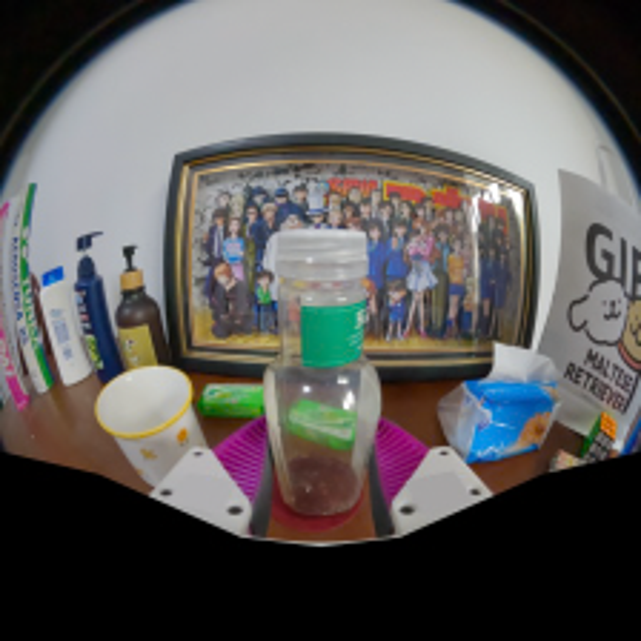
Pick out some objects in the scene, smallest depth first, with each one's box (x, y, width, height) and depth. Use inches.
1. blue tissue pack: [438, 378, 120, 86]; 7.3 in
2. white paper cup: [94, 366, 112, 120]; 7.5 in
3. brown pump bottle: [114, 246, 58, 123]; 10.3 in
4. green packet: [197, 383, 66, 35]; 10.7 in
5. framed picture: [166, 134, 372, 247]; 12.3 in

